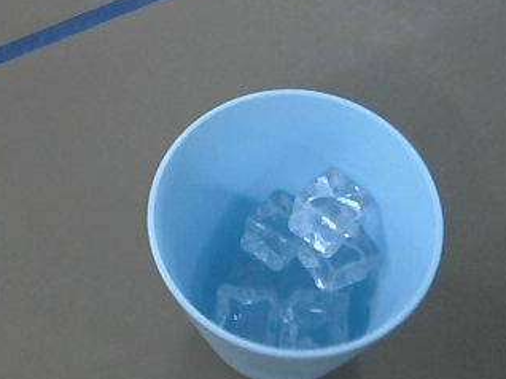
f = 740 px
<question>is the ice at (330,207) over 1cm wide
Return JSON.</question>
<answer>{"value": true}</answer>
